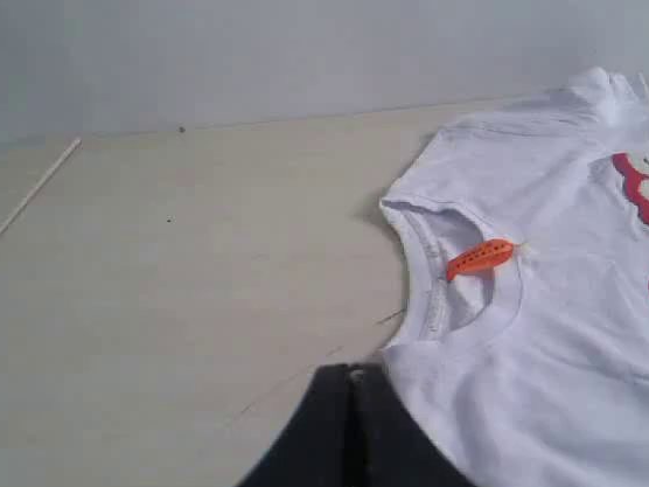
- From the jaws, how far left or right is the collar seen at column 461, row 292? (Unit: mm)
- Right by 79 millimetres.
- Question for the scene: gripper goes 600 millimetres ahead in its facing direction — is the collar seen at column 461, row 292 still beyond it? Write 1 for yes and 0 for no.
- 0
